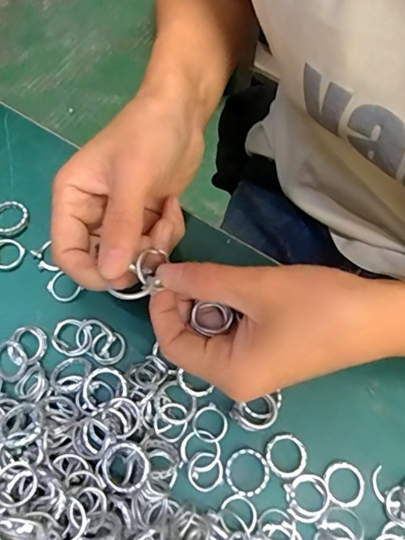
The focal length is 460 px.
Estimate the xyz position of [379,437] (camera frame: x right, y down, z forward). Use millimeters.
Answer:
(103, 96, 267)

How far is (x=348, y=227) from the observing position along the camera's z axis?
36.9 centimetres

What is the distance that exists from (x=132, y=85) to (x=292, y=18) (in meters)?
1.09

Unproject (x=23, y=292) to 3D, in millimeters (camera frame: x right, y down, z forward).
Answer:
(-113, 14, 288)

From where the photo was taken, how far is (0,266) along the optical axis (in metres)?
0.29

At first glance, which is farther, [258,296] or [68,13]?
[68,13]

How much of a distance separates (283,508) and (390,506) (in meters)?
0.06

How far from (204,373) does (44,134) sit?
0.699 feet

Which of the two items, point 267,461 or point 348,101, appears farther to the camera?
point 267,461

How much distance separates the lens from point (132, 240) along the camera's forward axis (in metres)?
0.22

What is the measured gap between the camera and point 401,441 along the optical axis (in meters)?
0.27

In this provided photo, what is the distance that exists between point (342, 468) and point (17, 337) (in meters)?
0.20

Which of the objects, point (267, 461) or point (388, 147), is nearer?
point (388, 147)

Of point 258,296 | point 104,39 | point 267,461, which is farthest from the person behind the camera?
point 104,39

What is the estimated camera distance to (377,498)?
25.8cm

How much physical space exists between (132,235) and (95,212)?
34mm

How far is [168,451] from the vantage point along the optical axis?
26.0 cm

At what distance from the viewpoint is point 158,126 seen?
0.23m

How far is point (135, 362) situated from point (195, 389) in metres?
0.04

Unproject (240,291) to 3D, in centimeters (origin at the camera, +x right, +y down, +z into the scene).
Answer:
(1.7, 1.0, 20.8)

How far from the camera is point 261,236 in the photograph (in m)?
0.43

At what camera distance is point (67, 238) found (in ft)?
0.76

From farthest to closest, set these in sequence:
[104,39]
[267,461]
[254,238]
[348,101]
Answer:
[104,39] → [254,238] → [267,461] → [348,101]
